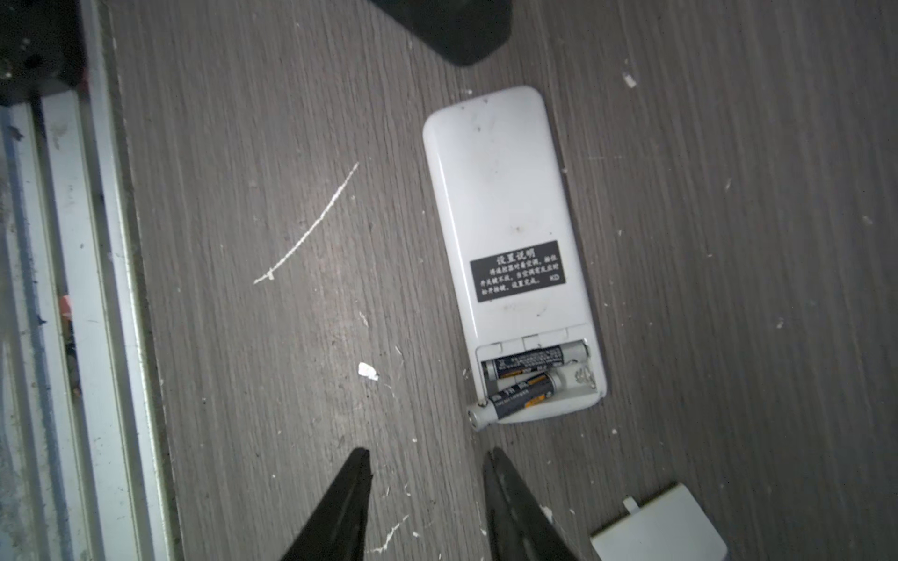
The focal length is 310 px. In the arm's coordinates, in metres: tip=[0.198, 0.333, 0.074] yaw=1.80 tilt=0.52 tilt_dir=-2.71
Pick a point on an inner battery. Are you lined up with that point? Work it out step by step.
Inner battery: at (530, 361)
Spot straight below the gripper: (441, 401)
Offset right in the picture ~ 0.039 m
Offset up in the picture ~ 0.022 m
Picture right, in the arm's axes = (cos(yaw), sin(yaw)) = (cos(1.80), sin(1.80)) = (-0.227, 0.974)
Picture up, in the arm's axes = (-sin(yaw), cos(yaw)) = (-0.974, -0.227)
Move = offset right * picture right + offset up * picture up = 0.039 * (-0.227, 0.974) + 0.022 * (-0.974, -0.227) = (-0.030, 0.033) m
Target = tip + move = (0.198, 0.333) + (-0.030, 0.033) = (0.168, 0.366) m
Distance to move = sqrt((-0.030)**2 + 0.033**2) = 0.045 m
Lined up (within 0.02 m)? 0.045 >= 0.02, so no
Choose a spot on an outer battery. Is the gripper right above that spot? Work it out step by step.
Outer battery: at (519, 391)
Spot straight below the gripper: (441, 401)
Offset right in the picture ~ 0.034 m
Offset up in the picture ~ 0.010 m
Picture right, in the arm's axes = (cos(yaw), sin(yaw)) = (cos(1.80), sin(1.80)) = (-0.227, 0.974)
Picture up, in the arm's axes = (-sin(yaw), cos(yaw)) = (-0.974, -0.227)
Move = offset right * picture right + offset up * picture up = 0.034 * (-0.227, 0.974) + 0.010 * (-0.974, -0.227) = (-0.017, 0.031) m
Target = tip + move = (0.198, 0.333) + (-0.017, 0.031) = (0.181, 0.364) m
Distance to move = sqrt((-0.017)**2 + 0.031**2) = 0.035 m
Lined up (within 0.02 m)? 0.035 >= 0.02, so no
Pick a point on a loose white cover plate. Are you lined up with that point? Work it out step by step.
Loose white cover plate: at (665, 529)
Spot straight below the gripper: (441, 401)
Offset right in the picture ~ 0.099 m
Offset up in the picture ~ -0.050 m
Picture right, in the arm's axes = (cos(yaw), sin(yaw)) = (cos(1.80), sin(1.80)) = (-0.227, 0.974)
Picture up, in the arm's axes = (-sin(yaw), cos(yaw)) = (-0.974, -0.227)
Move = offset right * picture right + offset up * picture up = 0.099 * (-0.227, 0.974) + (-0.050) * (-0.974, -0.227) = (0.026, 0.108) m
Target = tip + move = (0.198, 0.333) + (0.026, 0.108) = (0.224, 0.441) m
Distance to move = sqrt(0.026**2 + 0.108**2) = 0.111 m
Lined up (within 0.02 m)? 0.111 >= 0.02, so no
